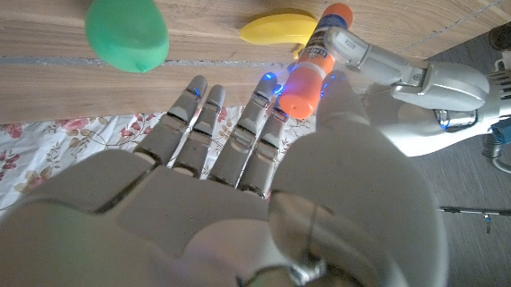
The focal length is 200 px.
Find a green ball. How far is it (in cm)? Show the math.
Position in the image: (125, 27)
Edge pixels: (90, 45), (158, 10)
Size in pixels = √((158 - 90)² + (45 - 10)²) = 76 px
Actual size ≈ 6.6 cm
Distance = focal length · actual size / size in pixels = 200 · 6.6 / 76 = 17.4 cm
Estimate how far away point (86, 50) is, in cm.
27.0
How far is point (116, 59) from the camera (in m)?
0.186
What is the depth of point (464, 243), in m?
1.425
